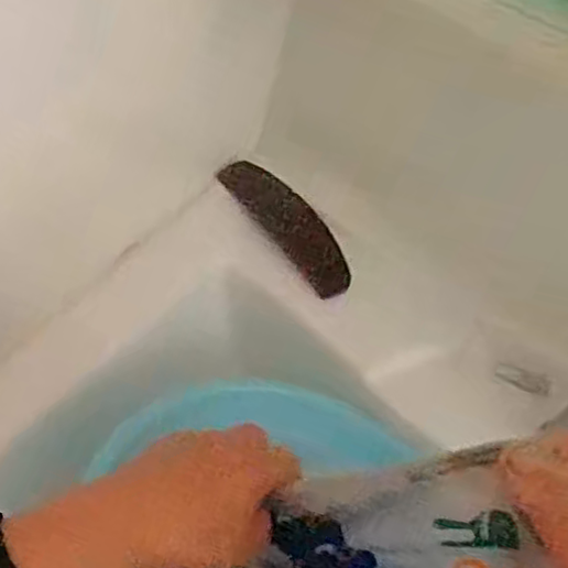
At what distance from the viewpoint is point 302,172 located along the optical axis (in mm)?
663

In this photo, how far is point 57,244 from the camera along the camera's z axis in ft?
1.83

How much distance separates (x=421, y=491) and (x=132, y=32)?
35.1 cm

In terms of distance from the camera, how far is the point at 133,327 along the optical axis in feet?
2.02

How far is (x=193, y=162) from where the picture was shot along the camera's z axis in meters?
0.63

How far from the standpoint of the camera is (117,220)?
60.1cm

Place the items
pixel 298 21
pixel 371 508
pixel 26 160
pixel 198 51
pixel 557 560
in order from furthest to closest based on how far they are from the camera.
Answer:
pixel 298 21 → pixel 198 51 → pixel 26 160 → pixel 371 508 → pixel 557 560

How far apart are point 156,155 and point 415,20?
0.715 ft

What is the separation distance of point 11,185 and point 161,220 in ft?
0.54

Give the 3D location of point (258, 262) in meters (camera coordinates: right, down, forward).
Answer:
(-0.027, -0.015, 0.663)

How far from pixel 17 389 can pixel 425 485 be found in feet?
1.13

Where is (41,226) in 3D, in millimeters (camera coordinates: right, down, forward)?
(-183, -44, 536)

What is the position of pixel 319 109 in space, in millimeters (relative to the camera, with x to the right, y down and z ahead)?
(22, -136, 651)

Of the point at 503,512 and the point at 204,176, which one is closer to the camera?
the point at 503,512

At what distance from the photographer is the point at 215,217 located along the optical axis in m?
0.66

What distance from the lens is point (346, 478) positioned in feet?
1.25

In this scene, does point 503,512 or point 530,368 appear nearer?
point 503,512

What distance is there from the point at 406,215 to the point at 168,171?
0.665 ft

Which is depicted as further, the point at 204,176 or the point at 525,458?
the point at 204,176

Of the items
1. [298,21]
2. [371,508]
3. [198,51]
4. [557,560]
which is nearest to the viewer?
[557,560]

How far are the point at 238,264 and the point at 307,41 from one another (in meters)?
0.18

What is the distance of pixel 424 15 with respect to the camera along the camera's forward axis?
63.0 cm

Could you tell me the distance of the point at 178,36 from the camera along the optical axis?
21.39 inches
